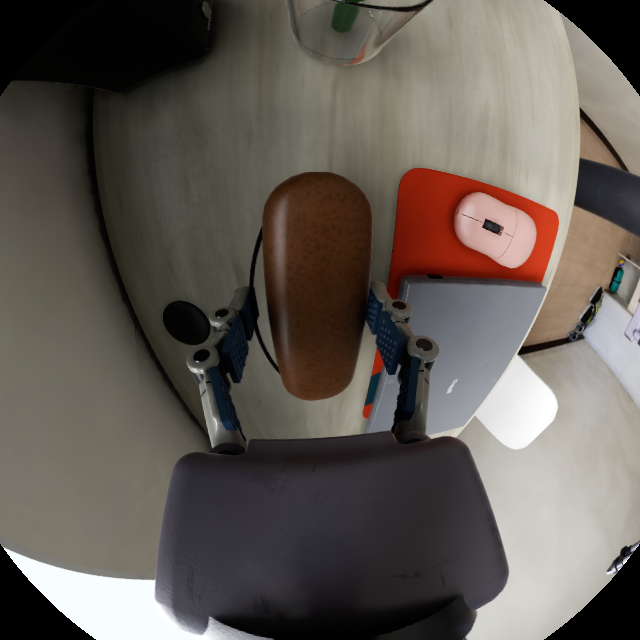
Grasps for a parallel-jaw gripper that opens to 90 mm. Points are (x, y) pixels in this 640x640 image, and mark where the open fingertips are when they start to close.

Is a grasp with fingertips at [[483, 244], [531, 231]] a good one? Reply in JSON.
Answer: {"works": false, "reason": "finger_hits_object"}

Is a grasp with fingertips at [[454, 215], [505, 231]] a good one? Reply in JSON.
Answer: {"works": false, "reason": "finger_hits_object"}

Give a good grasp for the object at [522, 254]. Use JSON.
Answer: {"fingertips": [[477, 262], [502, 191]]}

